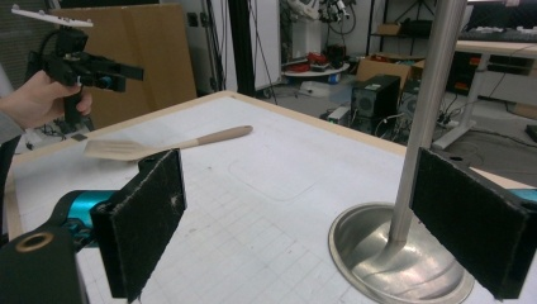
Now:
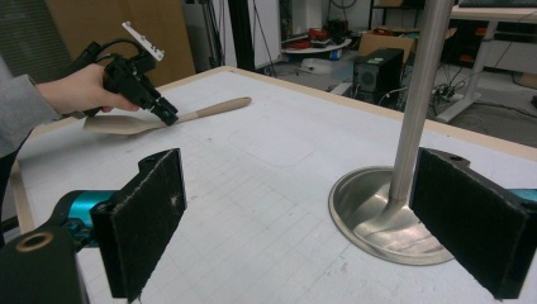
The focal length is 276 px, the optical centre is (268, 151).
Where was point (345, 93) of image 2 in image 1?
[343, 117]
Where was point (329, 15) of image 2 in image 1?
[328, 41]
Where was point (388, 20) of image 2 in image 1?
[385, 47]
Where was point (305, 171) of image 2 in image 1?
[305, 205]
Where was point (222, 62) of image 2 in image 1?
[223, 85]
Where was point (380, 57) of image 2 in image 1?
[378, 84]
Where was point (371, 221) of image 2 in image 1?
[370, 260]
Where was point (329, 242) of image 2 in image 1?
[329, 284]
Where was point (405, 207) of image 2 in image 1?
[406, 247]
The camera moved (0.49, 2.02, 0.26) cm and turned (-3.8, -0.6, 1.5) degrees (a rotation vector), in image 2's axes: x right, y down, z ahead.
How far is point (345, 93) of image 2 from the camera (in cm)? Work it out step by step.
Match in image 1: (343, 117)
Lens distortion: small
Corrected for the turn = (343, 117) rotated by (3.8, 0.6, -1.5) degrees = (346, 96)
Disparity in y = 96 - 93 = 3 px, too small to triangulate
Depth by eye ≈ 183.5 cm
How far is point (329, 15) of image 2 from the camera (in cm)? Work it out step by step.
Match in image 1: (328, 41)
Lens distortion: small
Corrected for the turn = (328, 41) rotated by (3.8, 0.6, -1.5) degrees = (330, 17)
Disparity in y = 17 - 15 = 2 px, too small to triangulate
Depth by eye ≈ 339.0 cm
